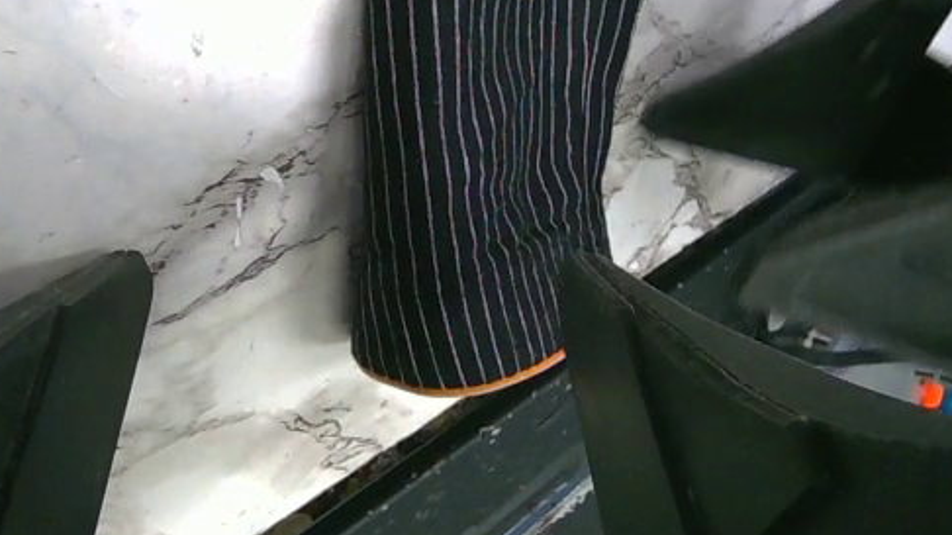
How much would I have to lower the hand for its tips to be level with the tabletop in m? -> about 0.032 m
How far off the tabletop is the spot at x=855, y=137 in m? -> about 0.051 m
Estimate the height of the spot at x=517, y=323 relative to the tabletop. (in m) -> about 0.035 m
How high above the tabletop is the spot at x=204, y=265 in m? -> about 0.000 m
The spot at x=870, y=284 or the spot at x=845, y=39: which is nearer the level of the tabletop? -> the spot at x=845, y=39
